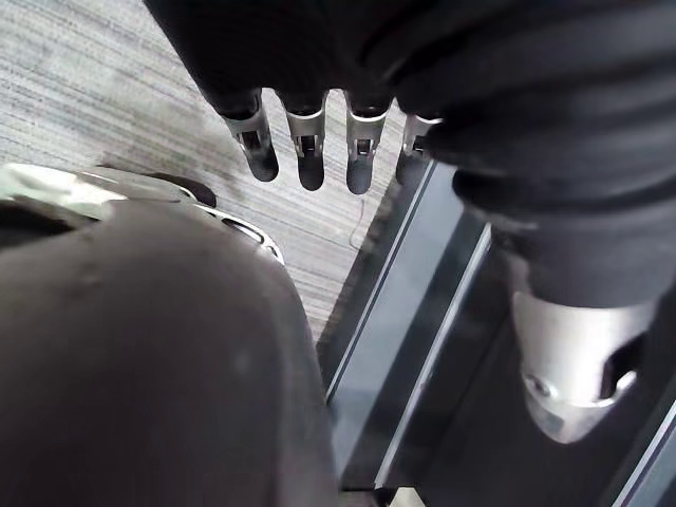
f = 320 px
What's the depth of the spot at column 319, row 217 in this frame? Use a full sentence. Measured from the camera, the spot at column 319, row 217 is 64.3 centimeters away.
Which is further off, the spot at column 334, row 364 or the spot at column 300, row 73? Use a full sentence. Of the spot at column 334, row 364 and the spot at column 300, row 73, the camera is farther from the spot at column 334, row 364.
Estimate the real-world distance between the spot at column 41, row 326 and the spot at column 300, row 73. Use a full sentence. The Euclidean distance from the spot at column 41, row 326 to the spot at column 300, row 73 measures 10.6 centimeters.
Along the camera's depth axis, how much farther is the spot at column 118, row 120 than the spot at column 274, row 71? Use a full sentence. The depth of the spot at column 118, row 120 exceeds that of the spot at column 274, row 71 by 40.6 centimeters.
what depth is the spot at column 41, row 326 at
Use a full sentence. From the viewpoint of this photo, the spot at column 41, row 326 is 9.8 centimeters away.
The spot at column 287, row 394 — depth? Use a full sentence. The picture puts the spot at column 287, row 394 at a depth of 11.6 centimeters.
